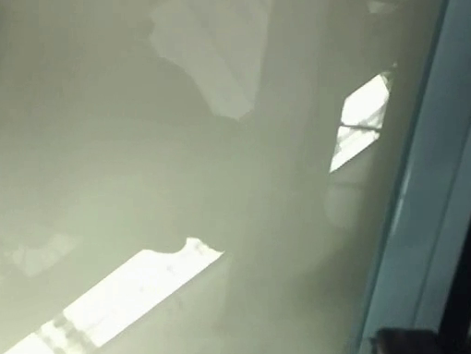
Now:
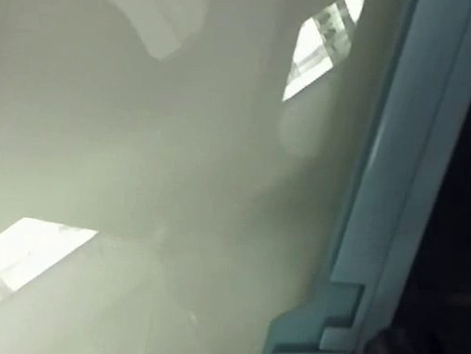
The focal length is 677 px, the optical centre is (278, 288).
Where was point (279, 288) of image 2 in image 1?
out of view
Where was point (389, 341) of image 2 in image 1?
on the gripper
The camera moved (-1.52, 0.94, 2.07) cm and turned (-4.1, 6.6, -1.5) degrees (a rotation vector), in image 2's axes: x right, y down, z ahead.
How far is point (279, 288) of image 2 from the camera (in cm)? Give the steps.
Match in image 1: out of view, so can't triangulate
Depth ≈ 24.4 cm
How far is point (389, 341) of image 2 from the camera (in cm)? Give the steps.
Match in image 1: it moves with the camera, so can't triangulate
Depth ≈ 15.9 cm
